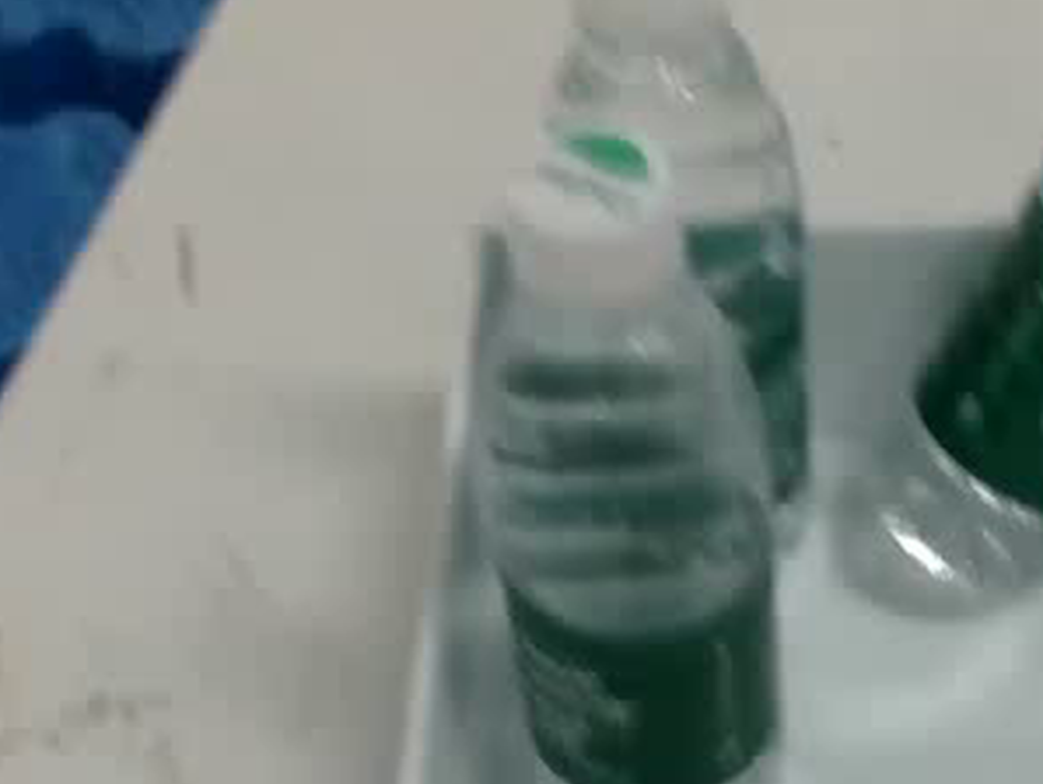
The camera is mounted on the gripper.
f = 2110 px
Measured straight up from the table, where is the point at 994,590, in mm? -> 19
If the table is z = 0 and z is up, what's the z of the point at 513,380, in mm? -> 160
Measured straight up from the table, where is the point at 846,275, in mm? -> 69
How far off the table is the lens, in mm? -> 442
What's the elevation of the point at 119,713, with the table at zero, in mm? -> 0
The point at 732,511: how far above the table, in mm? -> 125
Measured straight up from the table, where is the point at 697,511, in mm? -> 131
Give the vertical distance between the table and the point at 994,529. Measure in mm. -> 41
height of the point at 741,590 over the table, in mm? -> 103
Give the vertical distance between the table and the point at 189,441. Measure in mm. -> 0
